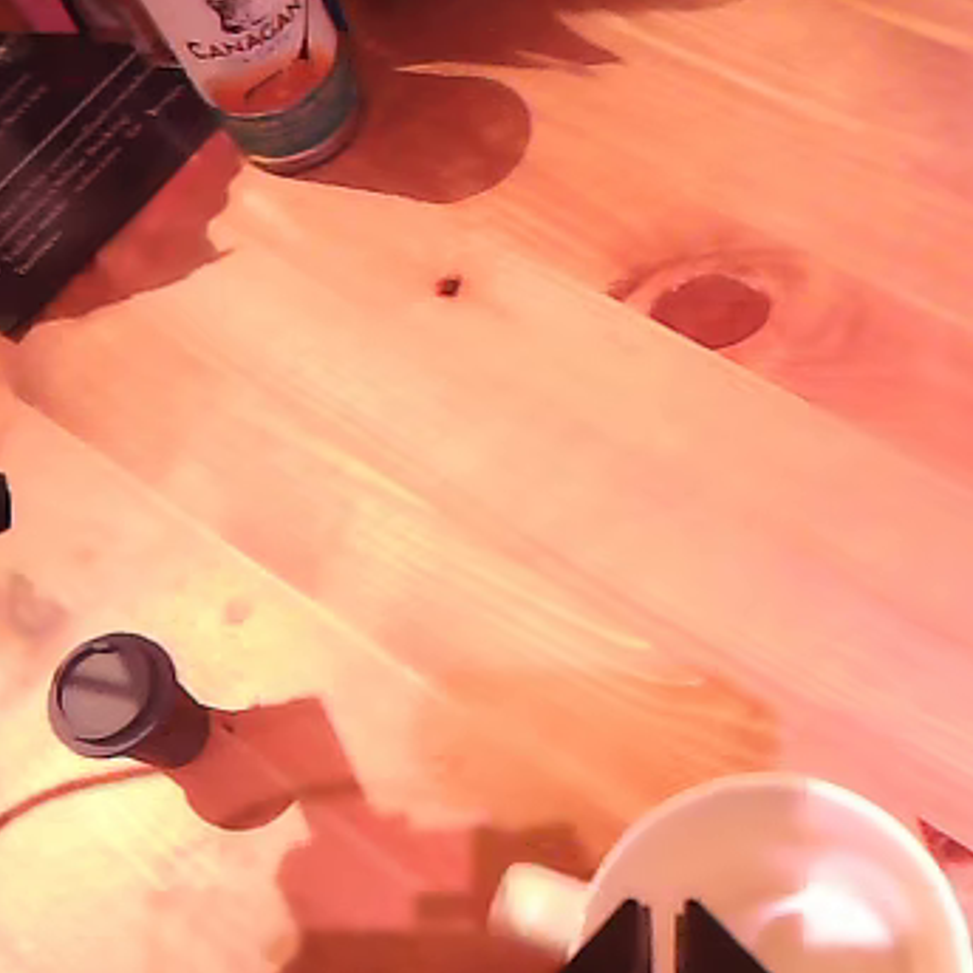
distance from camera to the mug (centimetres)	28.8
the capsule width across (centimetres)	4.5
the capsule depth (centimetres)	35.5
dist the mug at [807, 951] to the capsule at [128, 702] (centimetres)	19.8
